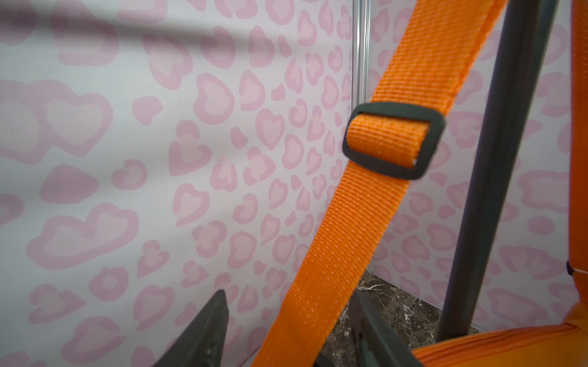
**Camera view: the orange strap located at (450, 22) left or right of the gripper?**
I'm going with right.

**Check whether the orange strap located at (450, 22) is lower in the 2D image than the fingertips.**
No.

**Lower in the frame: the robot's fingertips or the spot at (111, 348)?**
The spot at (111, 348) is lower in the frame.

